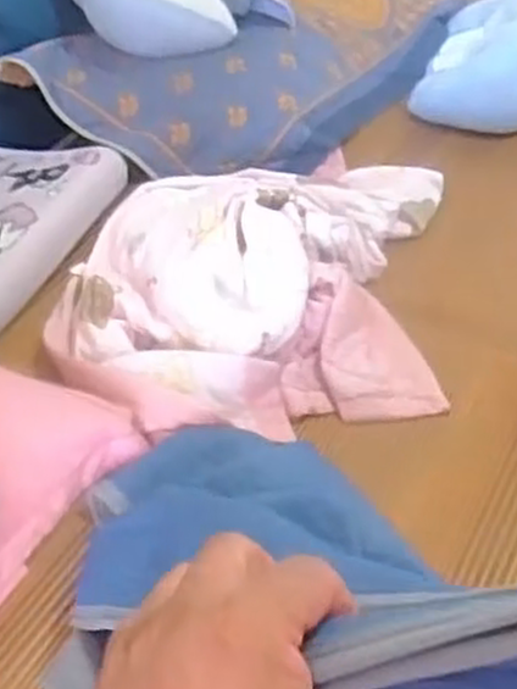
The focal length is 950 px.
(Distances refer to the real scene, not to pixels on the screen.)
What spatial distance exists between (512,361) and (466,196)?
0.363 meters

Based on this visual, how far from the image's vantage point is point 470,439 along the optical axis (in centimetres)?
95.9

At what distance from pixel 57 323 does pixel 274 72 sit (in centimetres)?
52.5

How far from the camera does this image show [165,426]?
93.4 cm

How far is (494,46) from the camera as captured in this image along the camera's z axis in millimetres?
1485

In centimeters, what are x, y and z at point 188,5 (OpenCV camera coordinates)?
(-9.6, -46.2, 133.1)

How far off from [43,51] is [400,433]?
2.485 ft

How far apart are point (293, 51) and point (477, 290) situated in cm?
48.3

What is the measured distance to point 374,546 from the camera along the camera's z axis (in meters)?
0.820

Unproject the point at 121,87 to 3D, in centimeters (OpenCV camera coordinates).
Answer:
(-19.0, -35.5, 133.8)

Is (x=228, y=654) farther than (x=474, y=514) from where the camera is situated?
No

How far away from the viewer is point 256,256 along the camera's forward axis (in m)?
1.049

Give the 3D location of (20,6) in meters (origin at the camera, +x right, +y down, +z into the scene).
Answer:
(-0.330, -0.465, 1.341)

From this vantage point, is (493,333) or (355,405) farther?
(493,333)

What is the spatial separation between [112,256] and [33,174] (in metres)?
0.240

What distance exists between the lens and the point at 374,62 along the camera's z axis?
1510 mm

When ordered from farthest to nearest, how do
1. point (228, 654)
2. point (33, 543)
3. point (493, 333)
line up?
point (493, 333) > point (33, 543) > point (228, 654)

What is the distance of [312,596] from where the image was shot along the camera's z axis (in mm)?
284

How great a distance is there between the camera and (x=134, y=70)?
1.350 meters

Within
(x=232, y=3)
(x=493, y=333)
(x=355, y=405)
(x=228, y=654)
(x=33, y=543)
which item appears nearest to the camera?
(x=228, y=654)

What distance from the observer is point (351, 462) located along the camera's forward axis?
0.929 metres

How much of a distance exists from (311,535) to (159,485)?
0.471 ft

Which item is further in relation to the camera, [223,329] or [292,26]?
[292,26]
